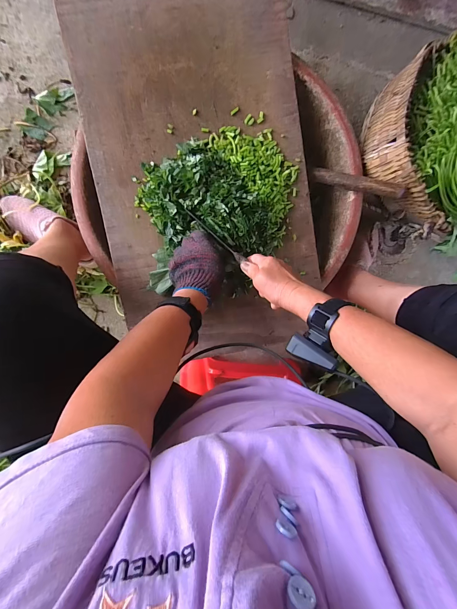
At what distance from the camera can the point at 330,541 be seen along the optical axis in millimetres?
161

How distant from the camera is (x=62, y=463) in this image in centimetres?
19.3

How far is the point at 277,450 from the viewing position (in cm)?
22.0

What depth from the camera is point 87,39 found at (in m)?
0.53

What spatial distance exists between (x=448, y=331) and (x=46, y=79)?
1050 millimetres

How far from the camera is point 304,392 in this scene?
1.261 ft

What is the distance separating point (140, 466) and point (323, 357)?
10.23 inches

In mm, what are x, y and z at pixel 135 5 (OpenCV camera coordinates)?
(-180, -579, 534)

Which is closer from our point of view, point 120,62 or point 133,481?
point 133,481

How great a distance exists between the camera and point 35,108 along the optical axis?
27.68 inches

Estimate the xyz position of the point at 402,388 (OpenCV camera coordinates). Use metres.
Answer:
(0.180, 0.087, 0.286)

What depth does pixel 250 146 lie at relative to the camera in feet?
1.86

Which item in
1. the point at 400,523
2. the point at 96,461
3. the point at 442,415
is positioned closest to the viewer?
the point at 400,523

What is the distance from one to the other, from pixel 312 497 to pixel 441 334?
385 mm

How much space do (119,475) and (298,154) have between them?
2.049 feet

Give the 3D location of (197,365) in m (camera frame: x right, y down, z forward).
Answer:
(-0.084, 0.165, 0.746)

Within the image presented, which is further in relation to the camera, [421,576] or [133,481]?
[133,481]

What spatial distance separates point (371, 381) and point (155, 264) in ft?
1.48

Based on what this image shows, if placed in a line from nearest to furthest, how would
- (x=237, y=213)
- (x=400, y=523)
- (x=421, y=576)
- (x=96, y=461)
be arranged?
(x=421, y=576)
(x=400, y=523)
(x=96, y=461)
(x=237, y=213)

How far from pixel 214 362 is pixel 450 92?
2.610 feet

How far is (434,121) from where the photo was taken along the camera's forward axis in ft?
1.85

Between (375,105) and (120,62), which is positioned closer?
(120,62)

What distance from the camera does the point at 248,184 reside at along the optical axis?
0.56 meters
